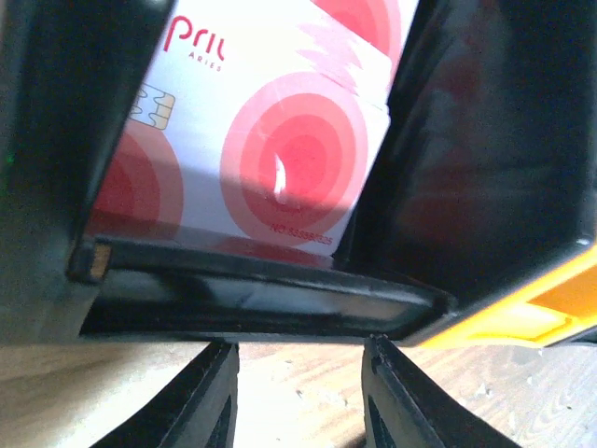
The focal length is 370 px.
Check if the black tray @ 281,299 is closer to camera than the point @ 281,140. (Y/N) Y.
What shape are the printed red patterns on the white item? Concentric circles
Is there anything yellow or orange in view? Yes, on the right side
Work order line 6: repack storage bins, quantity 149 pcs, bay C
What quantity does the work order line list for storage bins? It lists 149 pcs.
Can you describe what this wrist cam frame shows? A close-up of a black open-topped container holding white cards printed with red and pink circles, with dark gripper fingers at the bottom edge and something yellow-orange on the right.
